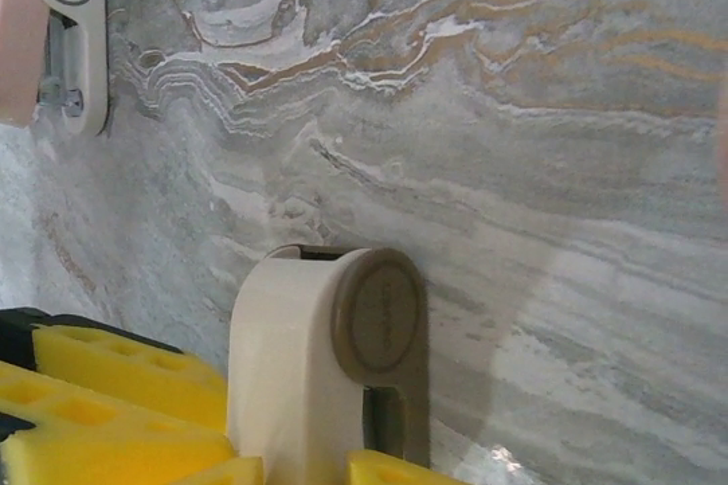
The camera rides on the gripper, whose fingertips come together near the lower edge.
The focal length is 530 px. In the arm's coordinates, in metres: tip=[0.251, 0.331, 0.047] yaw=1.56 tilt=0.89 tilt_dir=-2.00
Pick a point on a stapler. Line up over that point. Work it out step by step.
Stapler: at (43, 30)
Going straight down, the gripper lands at: (305, 477)
Gap right in the image ≈ -0.131 m
Gap up in the image ≈ 0.112 m
Image right, in the arm's axes = (cos(yaw), sin(yaw)) = (cos(1.56), sin(1.56)) = (0.011, 1.000)
Image up, in the arm's axes = (-sin(yaw), cos(yaw)) = (-1.000, 0.011)
Move = gap right * image right + gap up * image up = -0.131 * (0.011, 1.000) + 0.112 * (-1.000, 0.011) = (-0.113, -0.130) m
Goal = tip + move = (0.251, 0.331) + (-0.113, -0.130) = (0.138, 0.201) m
Distance to move = sqrt((-0.113)^2 + (-0.130)^2) = 0.172 m
Lined up before the move (within 0.02 m)? 0.172 >= 0.02, so no
